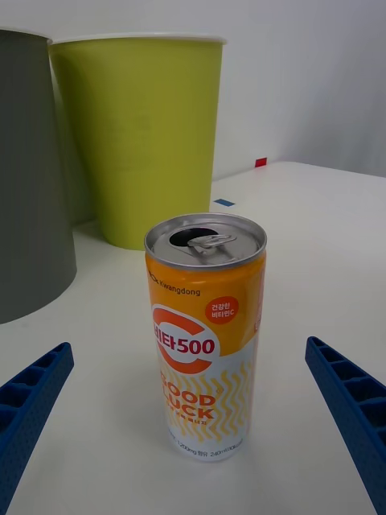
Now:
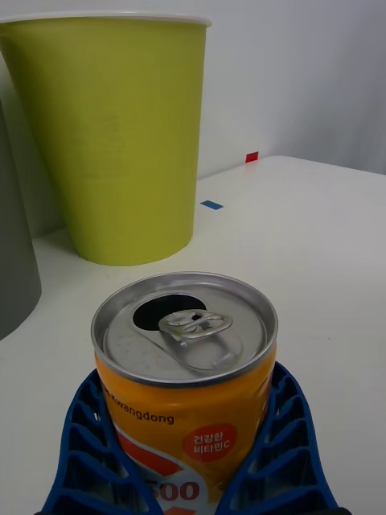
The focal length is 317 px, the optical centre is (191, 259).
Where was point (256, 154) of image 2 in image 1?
[264, 159]
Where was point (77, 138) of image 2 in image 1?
[113, 136]
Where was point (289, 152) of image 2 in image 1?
[296, 157]
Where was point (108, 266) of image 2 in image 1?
[133, 251]
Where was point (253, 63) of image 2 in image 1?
[262, 76]
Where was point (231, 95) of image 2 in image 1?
[242, 104]
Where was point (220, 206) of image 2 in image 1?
[232, 203]
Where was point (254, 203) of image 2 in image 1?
[263, 200]
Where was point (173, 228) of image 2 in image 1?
hidden
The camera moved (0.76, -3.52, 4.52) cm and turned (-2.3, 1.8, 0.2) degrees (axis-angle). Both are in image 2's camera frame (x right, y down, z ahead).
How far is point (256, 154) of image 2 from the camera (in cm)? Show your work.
Match in image 1: (264, 159)
Lens distortion: small
Without the rotation = (264, 159) rotated by (2.3, -1.8, -0.2) degrees = (254, 145)
Parallax in y = 145 - 154 = -9 px, too small to triangulate
Depth ≈ 68.8 cm
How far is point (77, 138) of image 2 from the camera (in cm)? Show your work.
Match in image 1: (113, 136)
Lens distortion: small
Without the rotation = (113, 136) rotated by (2.3, -1.8, -0.2) degrees = (100, 120)
Parallax in x = 100 - 77 = 23 px
Pixels from centre = 100 - 191 = -91 px
Depth = (focal length · move right - pixels from centre · move ahead) / parallax = (317 · 0.76 - (-91) · 4.52) / 23 = (240.92 - (-411.32)) / 23 = 652.24 / 23 = 28.4 cm
